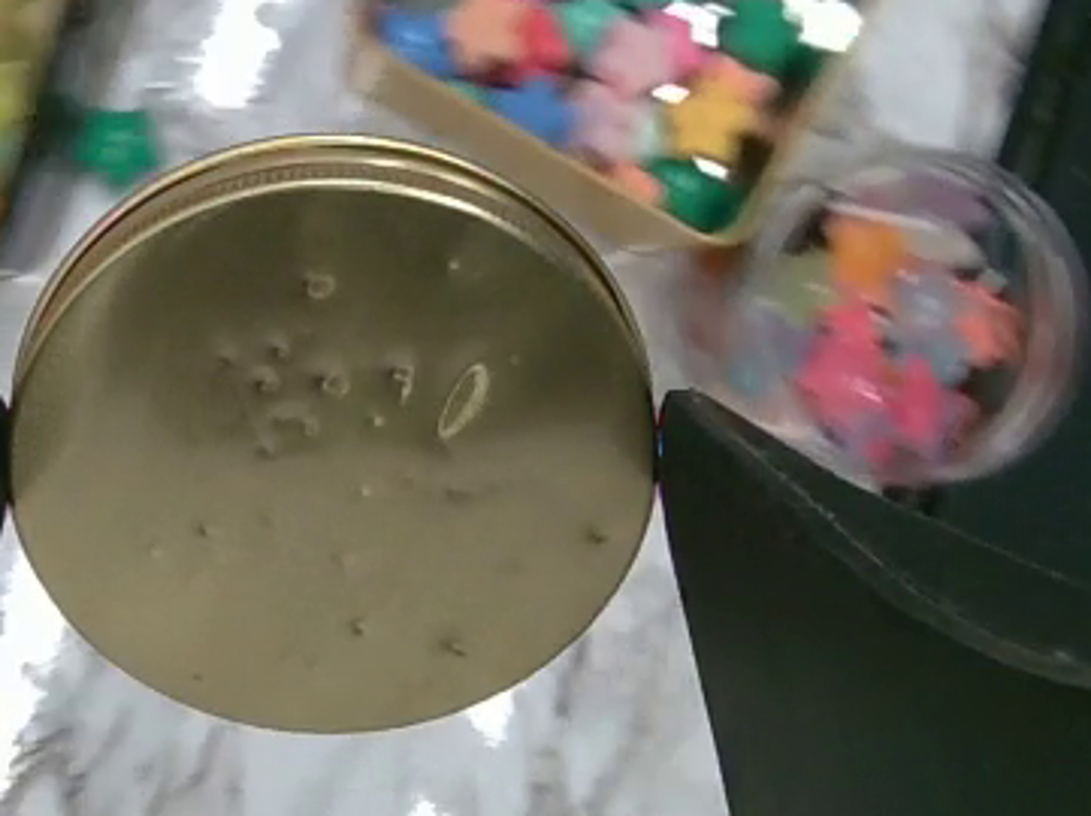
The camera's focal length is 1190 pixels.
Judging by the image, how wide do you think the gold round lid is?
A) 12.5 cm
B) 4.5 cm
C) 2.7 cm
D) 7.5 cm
D) 7.5 cm

